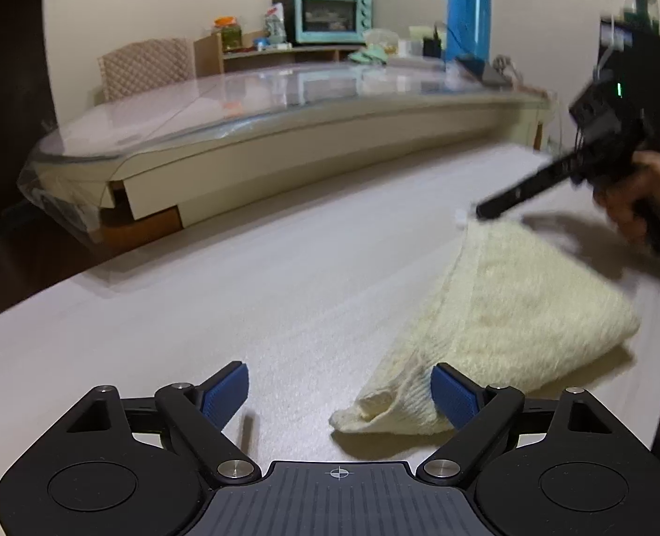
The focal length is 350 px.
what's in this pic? A wrist-camera view of a pale yellow cloth on a white table, with a black gripper in the foreground and another black gripper touching the cloth from the right.
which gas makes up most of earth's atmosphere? Nitrogen
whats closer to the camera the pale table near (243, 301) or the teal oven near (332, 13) pale table
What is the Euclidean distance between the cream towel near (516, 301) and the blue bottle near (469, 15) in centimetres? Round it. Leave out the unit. 89
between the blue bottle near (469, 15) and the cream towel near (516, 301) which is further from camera blue bottle
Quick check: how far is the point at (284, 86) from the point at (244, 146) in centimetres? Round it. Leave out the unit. 24
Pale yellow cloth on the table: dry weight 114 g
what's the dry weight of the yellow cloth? 114 g
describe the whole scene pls A crumpled cream-yellow cloth sits on a white tabletop, with a black gripper with blue pads at the bottom of the frame and a second black gripper at the cloth's upper end, with a hand at the right edge. Behind is a table under a clear plastic cover, with a patterned chair, a teal-framed appliance and assorted items further back.
